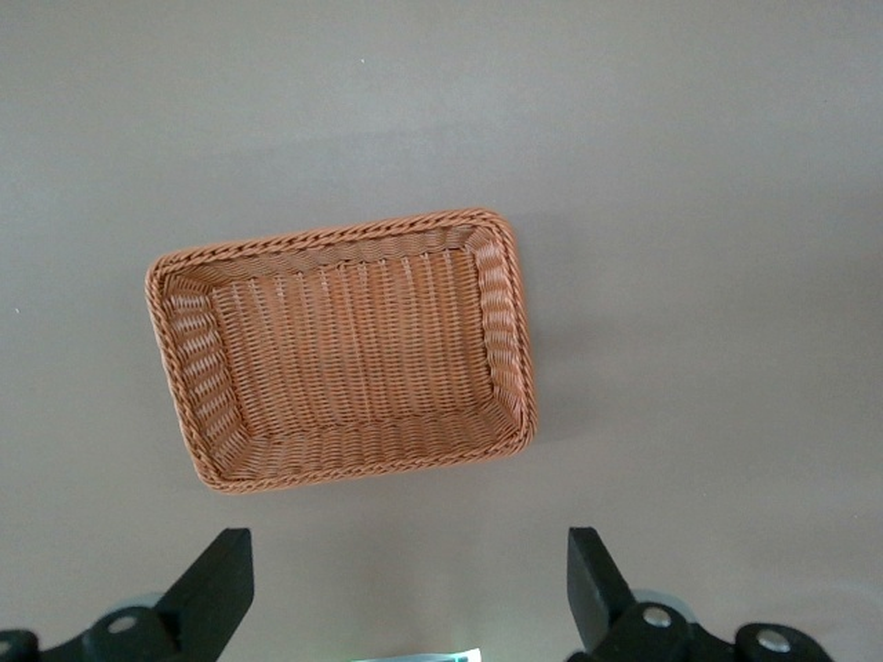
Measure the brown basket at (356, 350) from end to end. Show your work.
Real span ≈ 34.5 cm
Opposite edges: (168, 378), (526, 326)
Span in the image = √((526 - 168)² + (378 - 326)²) = 362 px
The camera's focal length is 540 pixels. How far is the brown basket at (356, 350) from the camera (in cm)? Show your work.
Distance from the camera = focal length × real span / span in the image = 540 × 34.5 / 362 = 51.5 cm
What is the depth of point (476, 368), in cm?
57.3
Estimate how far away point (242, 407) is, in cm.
57.5
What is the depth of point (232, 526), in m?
0.606
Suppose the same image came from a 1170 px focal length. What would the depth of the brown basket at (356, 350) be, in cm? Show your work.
Distance from the camera = focal length × real span / span in the image = 1170 × 34.5 / 362 = 111.5 cm
